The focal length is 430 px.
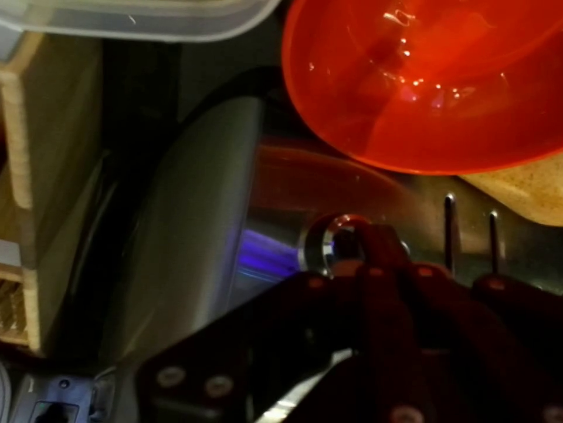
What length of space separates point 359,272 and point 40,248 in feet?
0.532

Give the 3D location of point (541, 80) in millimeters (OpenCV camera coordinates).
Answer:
(111, -56, 179)

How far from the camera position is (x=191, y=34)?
5.06 inches

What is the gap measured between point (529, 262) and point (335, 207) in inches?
4.81

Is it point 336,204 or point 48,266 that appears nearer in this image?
point 336,204

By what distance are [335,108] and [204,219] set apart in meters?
0.075

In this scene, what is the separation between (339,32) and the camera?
0.598 ft

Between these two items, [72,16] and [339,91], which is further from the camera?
[339,91]

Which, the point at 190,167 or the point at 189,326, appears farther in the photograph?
the point at 190,167

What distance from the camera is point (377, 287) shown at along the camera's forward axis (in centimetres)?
11.8

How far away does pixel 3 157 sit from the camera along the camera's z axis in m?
0.187

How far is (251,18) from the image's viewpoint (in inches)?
4.75

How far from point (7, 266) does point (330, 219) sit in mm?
171

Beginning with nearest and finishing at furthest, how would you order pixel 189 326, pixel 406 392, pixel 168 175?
pixel 406 392 → pixel 189 326 → pixel 168 175

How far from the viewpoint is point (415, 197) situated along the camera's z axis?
21.3cm

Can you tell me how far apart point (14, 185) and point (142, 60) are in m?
0.104

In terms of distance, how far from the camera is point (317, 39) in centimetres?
17.3

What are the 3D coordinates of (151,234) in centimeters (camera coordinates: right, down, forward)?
(-6.7, 1.2, 22.7)

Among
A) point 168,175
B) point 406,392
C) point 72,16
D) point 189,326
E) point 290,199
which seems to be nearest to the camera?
point 406,392

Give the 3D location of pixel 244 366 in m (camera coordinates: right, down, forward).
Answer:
(-0.008, 0.033, 0.092)

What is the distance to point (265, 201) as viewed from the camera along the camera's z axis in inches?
7.12

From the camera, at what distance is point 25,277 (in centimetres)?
22.0

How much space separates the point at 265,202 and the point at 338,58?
0.071 m
